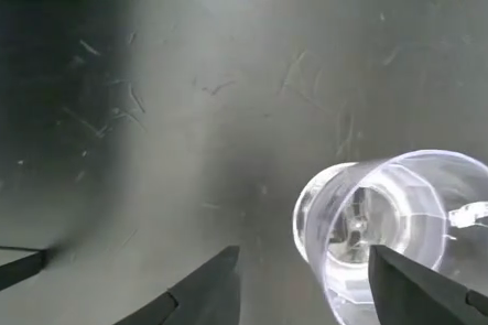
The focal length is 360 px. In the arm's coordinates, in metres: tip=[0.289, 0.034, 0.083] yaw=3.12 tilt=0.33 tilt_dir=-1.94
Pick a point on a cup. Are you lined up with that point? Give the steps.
Cup: pixel (422, 203)
Where the gripper would land: (273, 229)
Gap right in the picture ~ 0.075 m
Gap up in the picture ~ 0.016 m
Picture right, in the arm's axes = (cos(yaw), sin(yaw)) = (cos(3.12), sin(3.12)) = (-1.000, 0.022)
Picture up, in the arm's axes = (-sin(yaw), cos(yaw)) = (-0.022, -1.000)
Move = gap right * picture right + gap up * picture up = 0.075 * (-1.000, 0.022) + 0.016 * (-0.022, -1.000) = (-0.075, -0.014) m
New position = tip + move = (0.289, 0.034) + (-0.075, -0.014) = (0.214, 0.020) m
Length of the move = sqrt((-0.075)**2 + (-0.014)**2) = 0.076 m
Lined up (within 0.02 m)? 0.076 >= 0.02, so no
